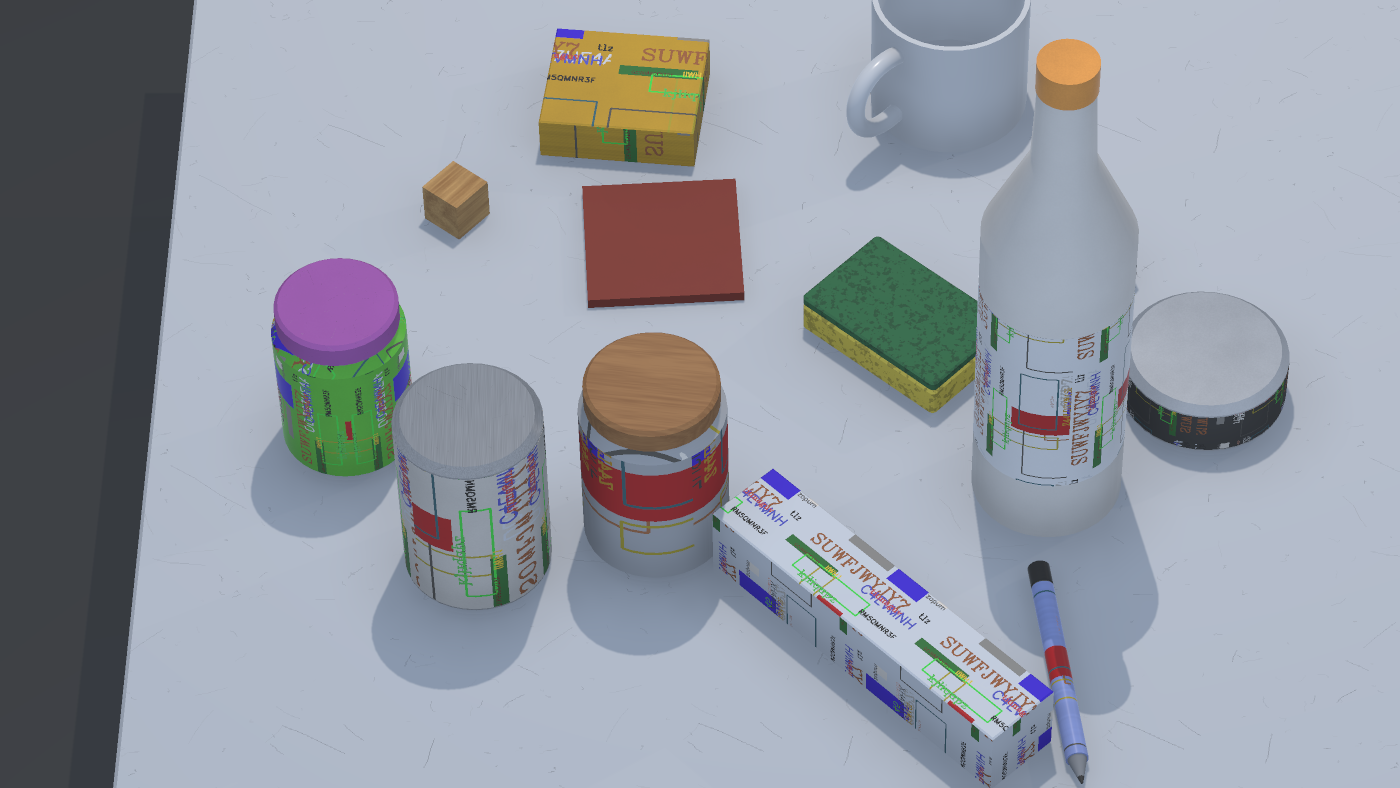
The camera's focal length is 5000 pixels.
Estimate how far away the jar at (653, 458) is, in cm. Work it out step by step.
Actual size ≈ 12.6 cm
Endpoints: (651, 332), (656, 577)
Apparent size = √((656 − 651)² + (577 − 332)²) = 245 px
Depth = focal length × actual size ÷ apparent size = 5000 × 12.6 ÷ 245 = 257.1 cm
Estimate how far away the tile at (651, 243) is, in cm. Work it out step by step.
Actual size ≈ 8.2 cm
Endpoints: (585, 247), (739, 239)
Apparent size = √((739 − 585)² + (247 − 239)²) = 154 px
Depth = focal length × actual size ÷ apparent size = 5000 × 8.2 ÷ 154 = 266.2 cm
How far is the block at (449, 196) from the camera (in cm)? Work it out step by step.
Actual size ≈ 3.6 cm
Endpoints: (427, 182), (483, 217)
Apparent size = √((483 − 427)² + (217 − 182)²) = 66 px
Depth = focal length × actual size ÷ apparent size = 5000 × 3.6 ÷ 66 = 272.7 cm
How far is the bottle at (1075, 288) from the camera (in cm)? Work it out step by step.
Actual size ≈ 7.5 cm
Endpoints: (978, 284), (1134, 291)
Apparent size = √((1134 − 978)² + (291 − 284)²) = 156 px
Depth = focal length × actual size ÷ apparent size = 5000 × 7.5 ÷ 156 = 240.4 cm
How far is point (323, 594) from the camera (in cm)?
250.0
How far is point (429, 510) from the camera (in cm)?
243.6
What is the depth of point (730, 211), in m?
2.66
